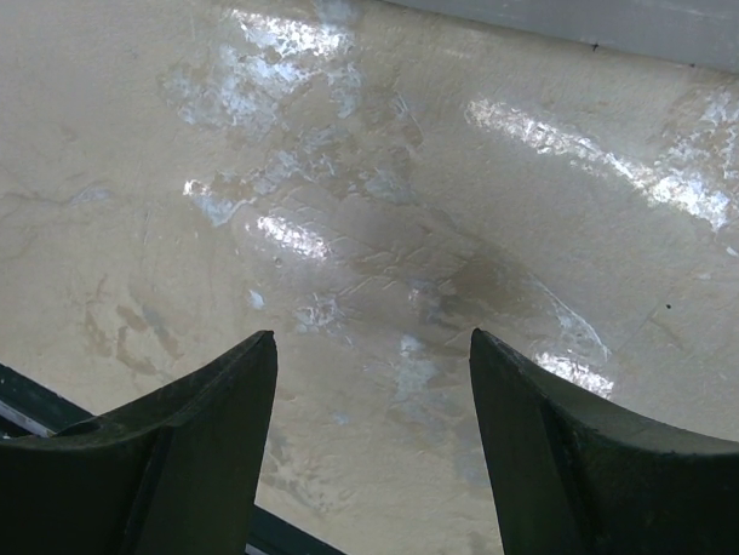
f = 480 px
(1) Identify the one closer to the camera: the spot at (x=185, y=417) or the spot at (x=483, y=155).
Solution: The spot at (x=185, y=417).
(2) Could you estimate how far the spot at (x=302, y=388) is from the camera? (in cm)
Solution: Roughly 23.4 cm.
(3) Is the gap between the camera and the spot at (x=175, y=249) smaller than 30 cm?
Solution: Yes.
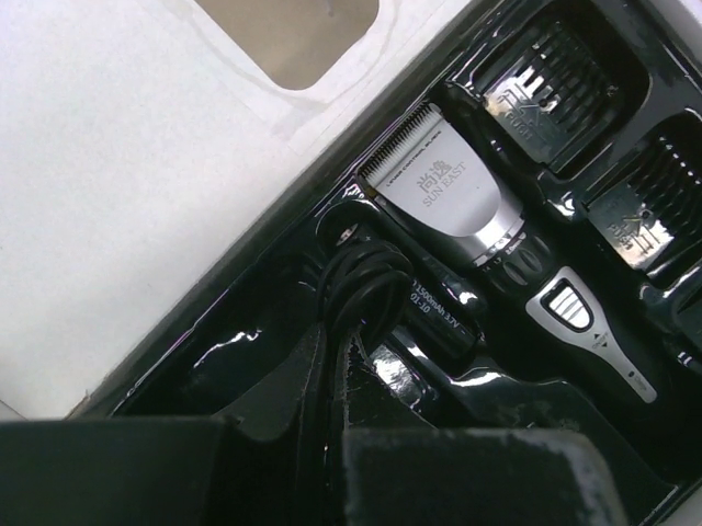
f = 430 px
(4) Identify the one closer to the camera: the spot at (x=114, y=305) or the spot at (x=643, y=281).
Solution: The spot at (x=114, y=305).
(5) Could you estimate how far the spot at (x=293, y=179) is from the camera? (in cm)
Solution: Roughly 14.2 cm.
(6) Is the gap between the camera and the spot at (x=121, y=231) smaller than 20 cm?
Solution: Yes.
